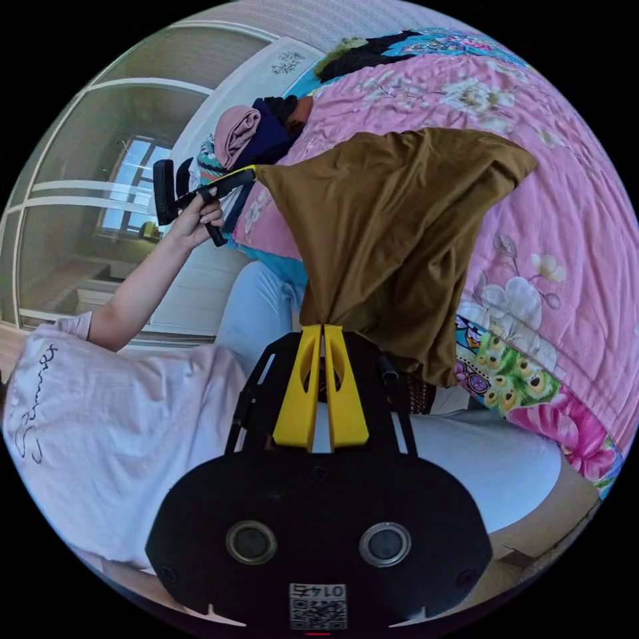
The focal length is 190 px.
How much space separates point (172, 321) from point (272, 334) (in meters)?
1.604

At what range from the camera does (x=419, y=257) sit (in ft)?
0.572

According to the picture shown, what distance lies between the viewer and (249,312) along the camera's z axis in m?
0.552

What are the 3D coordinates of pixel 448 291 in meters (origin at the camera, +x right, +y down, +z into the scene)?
(0.143, -0.036, 0.170)

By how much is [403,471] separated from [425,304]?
188mm

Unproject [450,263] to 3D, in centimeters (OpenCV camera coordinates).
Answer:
(14.2, -6.6, 16.3)

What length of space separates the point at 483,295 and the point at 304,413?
243 millimetres

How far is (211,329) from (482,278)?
211.7 cm

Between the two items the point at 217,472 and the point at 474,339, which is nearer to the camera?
the point at 217,472

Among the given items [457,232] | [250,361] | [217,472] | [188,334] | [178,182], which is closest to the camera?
[217,472]

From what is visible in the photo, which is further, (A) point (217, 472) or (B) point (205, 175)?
(B) point (205, 175)

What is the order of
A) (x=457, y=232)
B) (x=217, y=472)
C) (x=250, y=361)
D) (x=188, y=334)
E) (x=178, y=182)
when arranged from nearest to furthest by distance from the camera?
(x=217, y=472)
(x=457, y=232)
(x=250, y=361)
(x=178, y=182)
(x=188, y=334)

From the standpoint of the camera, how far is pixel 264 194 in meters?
0.634

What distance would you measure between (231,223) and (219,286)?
35.35 inches

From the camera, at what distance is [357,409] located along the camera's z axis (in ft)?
0.223

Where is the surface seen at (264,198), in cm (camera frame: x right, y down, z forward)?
(-21.0, -50.5, 63.0)

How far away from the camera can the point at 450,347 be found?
0.213m

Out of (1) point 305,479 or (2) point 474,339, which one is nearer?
(1) point 305,479

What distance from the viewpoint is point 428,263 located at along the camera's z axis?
0.552 ft

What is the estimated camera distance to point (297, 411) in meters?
0.069

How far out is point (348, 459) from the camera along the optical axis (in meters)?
0.047

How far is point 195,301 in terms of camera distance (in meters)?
1.570

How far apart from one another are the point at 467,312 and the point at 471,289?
0.029 m
